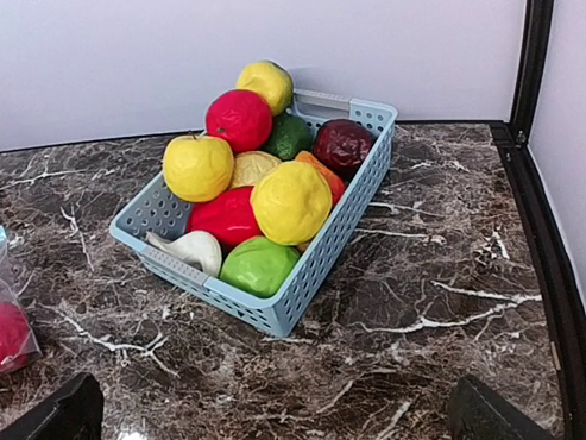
Between the point at (301, 134) and the point at (199, 161), which is nearer the lens?
Answer: the point at (199, 161)
Range to the point at (128, 48)? A rough figure will do.
Answer: 23 inches
What is the direct line distance between the point at (301, 134) and the point at (128, 48)? A rough figure will do.
Answer: 13 inches
farther from camera: the point at (155, 291) than the point at (294, 168)?
Answer: yep
How far does the point at (301, 31) lie from the point of view of this shot? A rough figure will do.
Answer: 21 inches
For this image, is the point at (58, 307) less than 7.6 inches away from the camera?
Answer: nope
Could you work out the distance between the point at (199, 161) and the point at (294, 168)? A rough figure will do.
Answer: 4 inches
